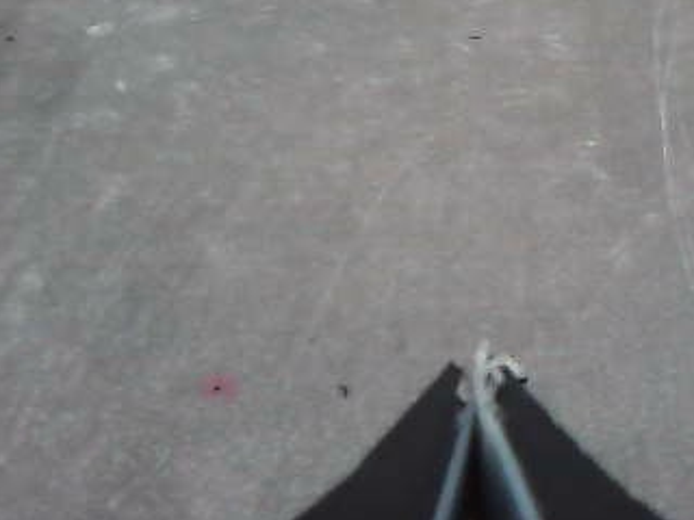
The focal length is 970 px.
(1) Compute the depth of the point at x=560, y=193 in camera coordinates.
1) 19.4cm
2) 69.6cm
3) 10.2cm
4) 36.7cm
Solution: 4)
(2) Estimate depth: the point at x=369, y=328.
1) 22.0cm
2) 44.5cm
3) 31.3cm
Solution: 3)
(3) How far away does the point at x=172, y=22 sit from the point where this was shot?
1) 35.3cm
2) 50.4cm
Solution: 2)
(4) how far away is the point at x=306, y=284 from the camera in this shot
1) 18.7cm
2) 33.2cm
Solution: 2)
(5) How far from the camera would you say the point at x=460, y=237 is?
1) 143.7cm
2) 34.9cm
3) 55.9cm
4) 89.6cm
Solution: 2)
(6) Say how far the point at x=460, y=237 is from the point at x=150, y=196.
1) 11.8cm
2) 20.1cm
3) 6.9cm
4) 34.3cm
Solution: 1)
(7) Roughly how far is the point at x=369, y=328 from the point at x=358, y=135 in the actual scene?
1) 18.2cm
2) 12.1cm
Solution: 2)
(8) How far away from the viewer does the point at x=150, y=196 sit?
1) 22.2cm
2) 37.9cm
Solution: 2)
